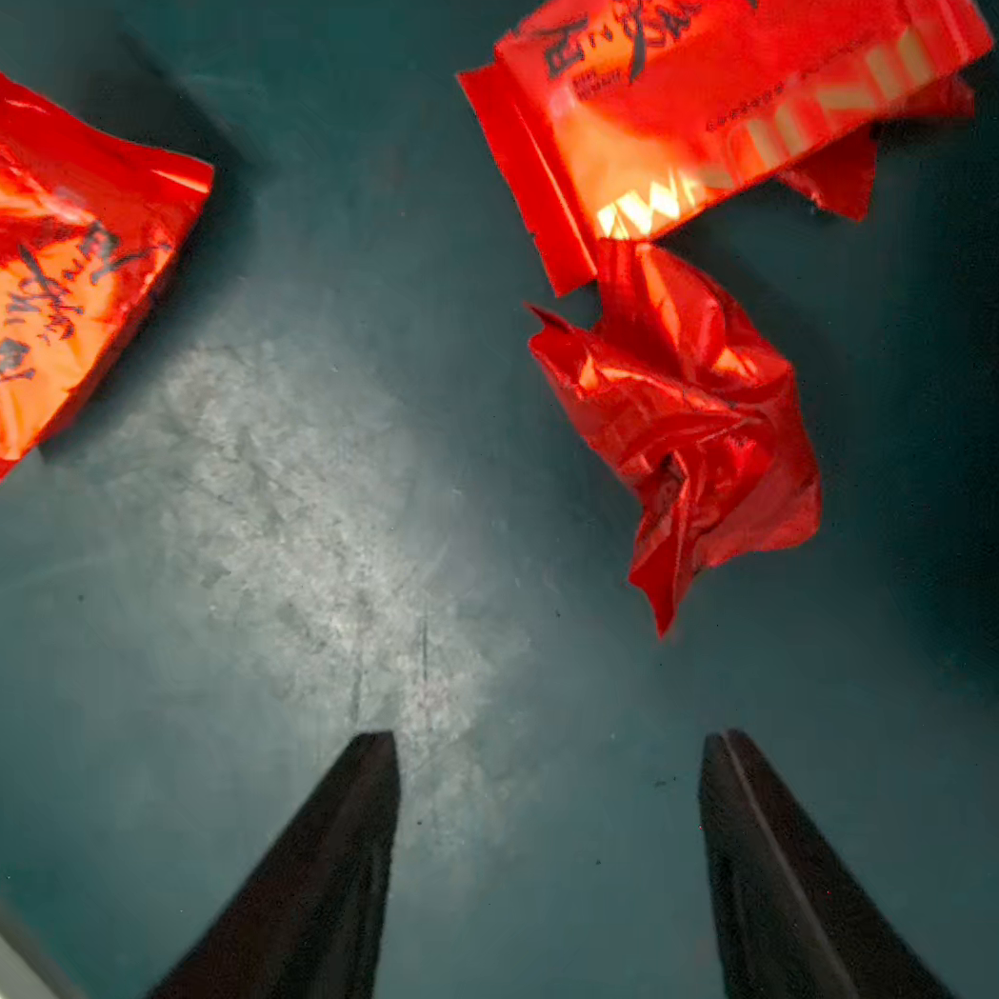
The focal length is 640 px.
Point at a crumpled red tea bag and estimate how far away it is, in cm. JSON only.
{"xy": [687, 423], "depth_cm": 13.5}
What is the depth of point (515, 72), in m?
0.148
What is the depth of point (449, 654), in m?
0.184
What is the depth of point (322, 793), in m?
0.089
